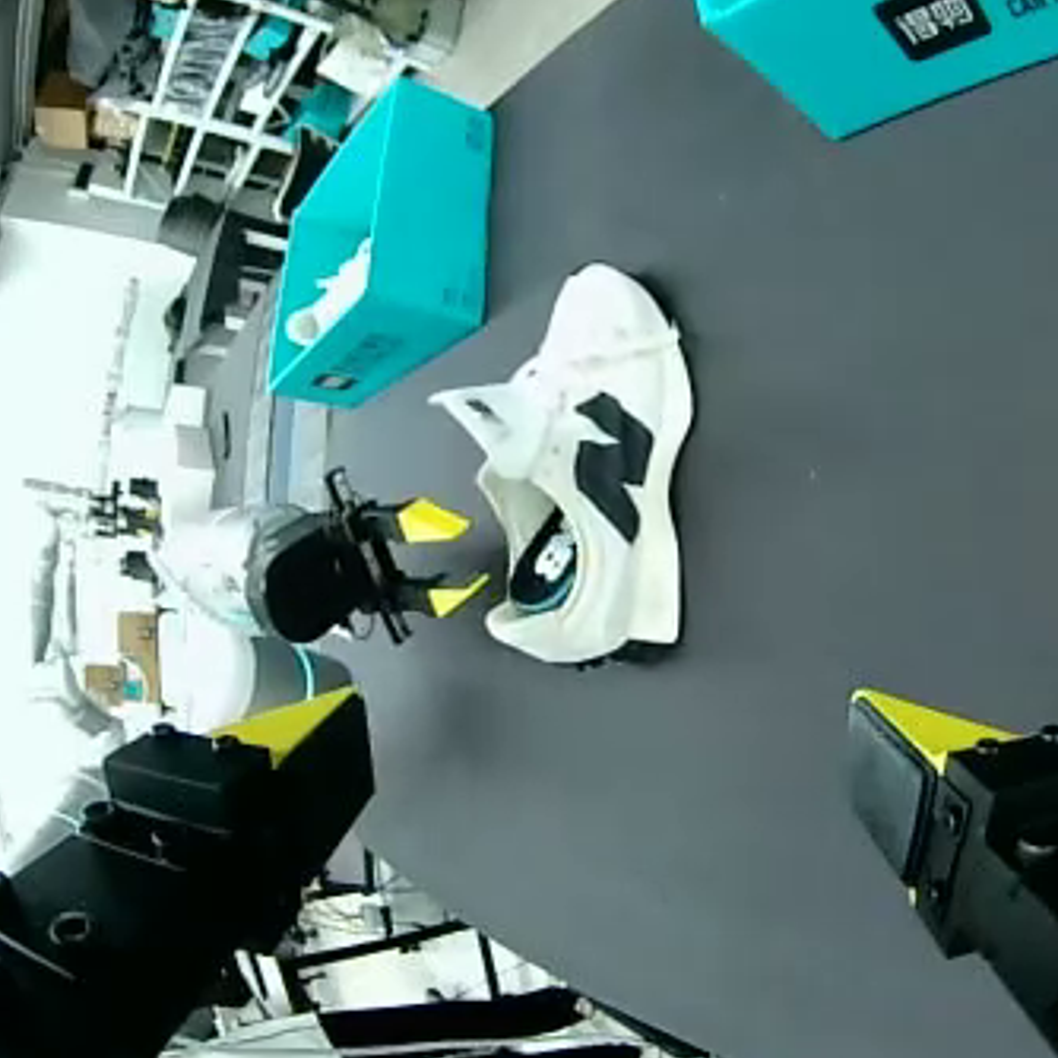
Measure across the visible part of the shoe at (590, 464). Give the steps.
Actual size ≈ 13.8 cm
Endpoints: (484, 491), (681, 442)
Apparent size = √((681 − 484)² + (491 − 442)²) = 203 px
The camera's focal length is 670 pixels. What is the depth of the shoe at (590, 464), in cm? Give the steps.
Distance = focal length × actual size ÷ apparent size = 670 × 13.8 ÷ 203 = 45.5 cm
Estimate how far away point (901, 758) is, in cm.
8.1
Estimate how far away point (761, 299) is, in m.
0.43
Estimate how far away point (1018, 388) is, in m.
0.30
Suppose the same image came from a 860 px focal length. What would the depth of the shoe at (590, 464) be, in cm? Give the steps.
Distance = focal length × actual size ÷ apparent size = 860 × 13.8 ÷ 203 = 58.5 cm
